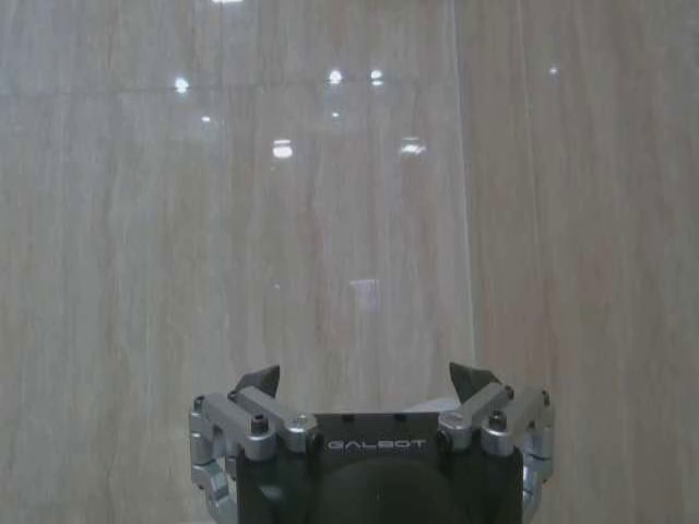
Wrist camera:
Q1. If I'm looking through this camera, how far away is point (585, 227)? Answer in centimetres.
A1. 33.7 centimetres.

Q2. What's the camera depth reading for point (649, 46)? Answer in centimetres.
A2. 26.7 centimetres.

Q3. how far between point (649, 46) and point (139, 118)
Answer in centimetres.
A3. 78.9 centimetres.

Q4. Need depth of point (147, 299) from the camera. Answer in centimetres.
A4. 64.6 centimetres.

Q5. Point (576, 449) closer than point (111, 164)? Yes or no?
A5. Yes.

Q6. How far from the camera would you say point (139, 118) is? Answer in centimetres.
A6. 69.9 centimetres.

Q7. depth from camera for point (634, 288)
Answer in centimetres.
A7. 28.2 centimetres.

